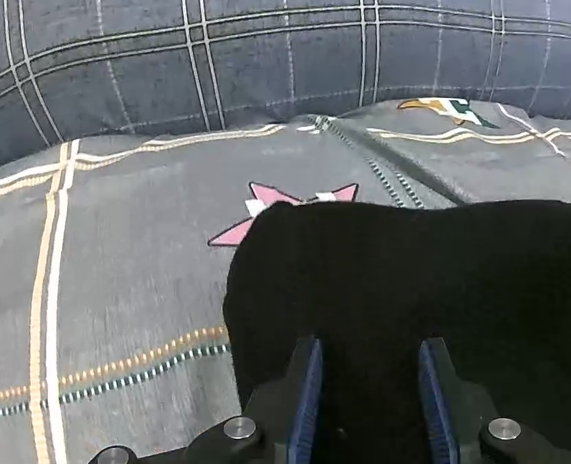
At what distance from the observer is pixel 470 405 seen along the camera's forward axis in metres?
0.08

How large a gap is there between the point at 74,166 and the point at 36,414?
208 millimetres

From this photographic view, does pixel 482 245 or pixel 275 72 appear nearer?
pixel 482 245

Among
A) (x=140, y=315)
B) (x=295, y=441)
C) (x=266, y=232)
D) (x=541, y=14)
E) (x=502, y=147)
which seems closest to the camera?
(x=295, y=441)

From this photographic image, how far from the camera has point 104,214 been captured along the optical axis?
0.867 feet

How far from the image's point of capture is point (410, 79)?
404 millimetres

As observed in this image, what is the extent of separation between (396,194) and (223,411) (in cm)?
17.8

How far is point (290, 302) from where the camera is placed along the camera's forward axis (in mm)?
139

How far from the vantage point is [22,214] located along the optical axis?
267mm

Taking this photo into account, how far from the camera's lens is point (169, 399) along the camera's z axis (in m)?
0.17

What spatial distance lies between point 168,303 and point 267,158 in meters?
0.15

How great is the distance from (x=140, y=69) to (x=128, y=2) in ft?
0.20

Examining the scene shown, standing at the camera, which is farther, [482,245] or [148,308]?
[148,308]

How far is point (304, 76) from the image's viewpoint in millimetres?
376

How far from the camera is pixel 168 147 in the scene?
336 millimetres

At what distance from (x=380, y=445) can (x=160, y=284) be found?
5.89 inches

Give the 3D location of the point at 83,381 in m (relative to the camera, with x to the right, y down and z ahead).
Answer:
(-0.098, 0.068, 0.176)

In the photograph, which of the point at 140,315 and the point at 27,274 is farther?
the point at 27,274

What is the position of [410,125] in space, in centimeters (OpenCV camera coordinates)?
(11.4, -10.0, 37.2)

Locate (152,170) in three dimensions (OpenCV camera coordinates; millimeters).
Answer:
(-101, -46, 304)

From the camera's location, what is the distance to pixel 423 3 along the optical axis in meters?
0.36

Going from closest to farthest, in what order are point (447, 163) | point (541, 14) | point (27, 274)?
point (27, 274)
point (447, 163)
point (541, 14)

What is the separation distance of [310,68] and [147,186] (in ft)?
0.61
